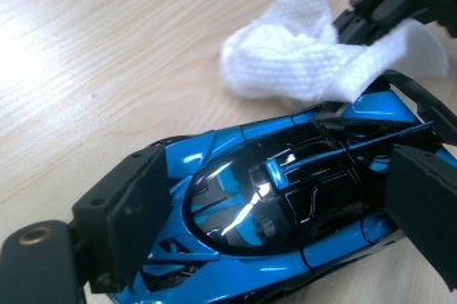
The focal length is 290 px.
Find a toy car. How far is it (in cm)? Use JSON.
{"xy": [278, 217], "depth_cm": 9.4}
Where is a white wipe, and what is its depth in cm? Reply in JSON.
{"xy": [286, 61], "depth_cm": 14.0}
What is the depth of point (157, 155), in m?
0.084
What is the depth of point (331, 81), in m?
0.129
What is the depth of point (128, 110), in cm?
15.1
